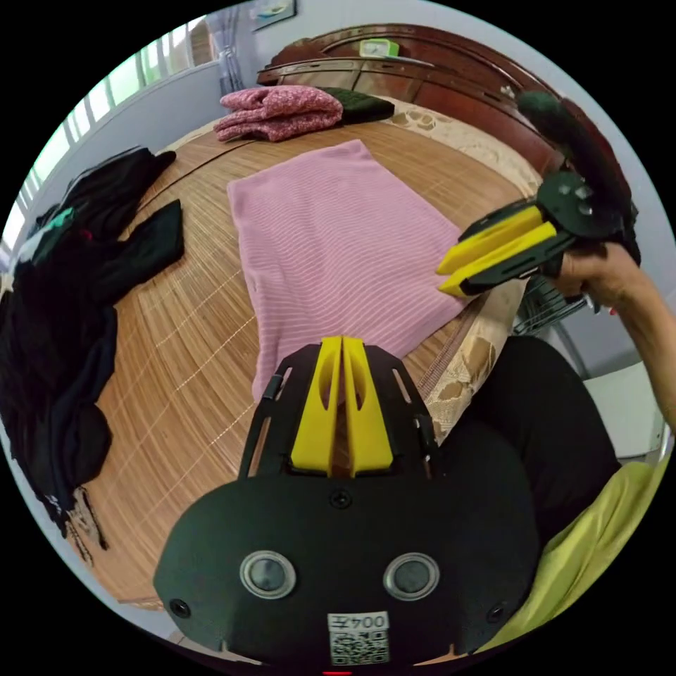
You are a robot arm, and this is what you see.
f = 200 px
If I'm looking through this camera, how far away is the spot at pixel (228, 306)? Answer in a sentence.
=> The spot at pixel (228, 306) has a depth from the camera of 25.6 cm.
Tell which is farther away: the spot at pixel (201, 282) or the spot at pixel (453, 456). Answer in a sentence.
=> In this photo, of the spot at pixel (201, 282) and the spot at pixel (453, 456), the more distant one is the spot at pixel (201, 282).
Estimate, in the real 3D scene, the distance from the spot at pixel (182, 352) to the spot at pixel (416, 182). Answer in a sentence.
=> The Euclidean distance from the spot at pixel (182, 352) to the spot at pixel (416, 182) measures 59.5 cm.
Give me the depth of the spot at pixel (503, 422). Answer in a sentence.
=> In camera coordinates, the spot at pixel (503, 422) has a depth of 23.0 cm.
